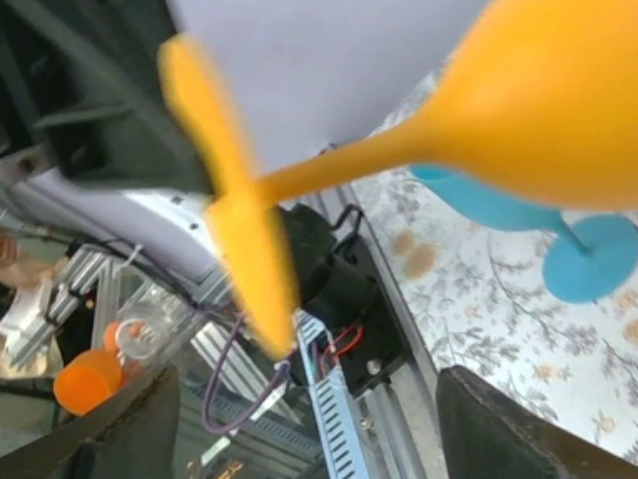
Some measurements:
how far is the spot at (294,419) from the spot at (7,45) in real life 49.9 cm
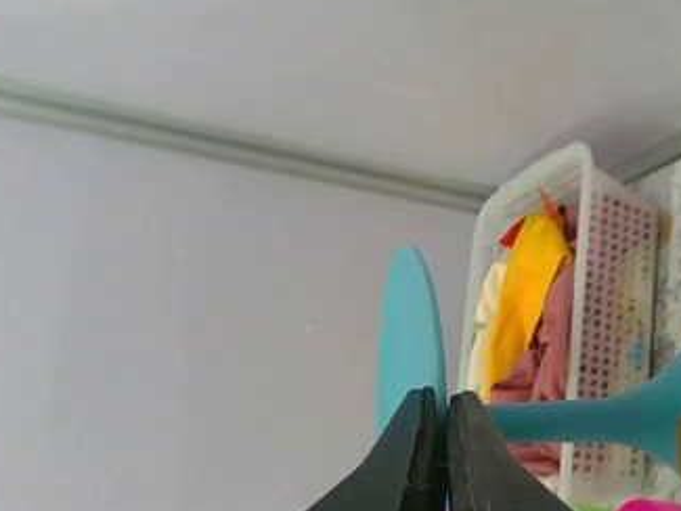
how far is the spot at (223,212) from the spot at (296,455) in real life 28.7 cm
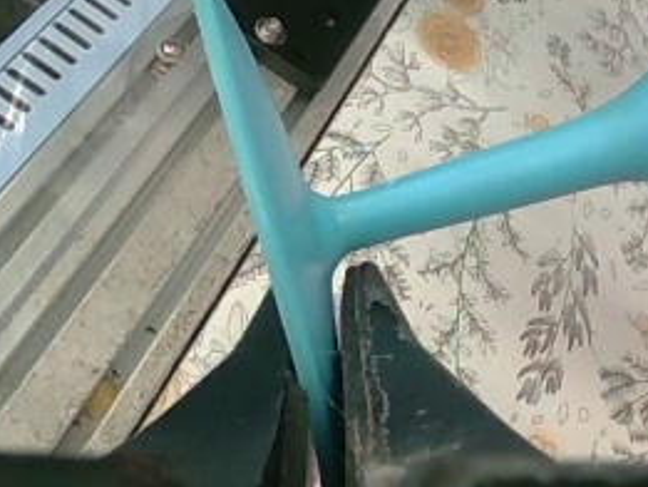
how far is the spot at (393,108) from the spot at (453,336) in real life 11.8 cm
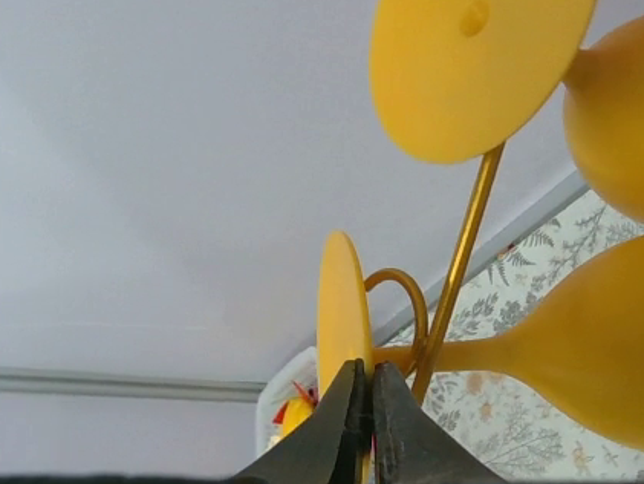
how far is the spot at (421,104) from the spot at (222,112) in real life 35.1 cm
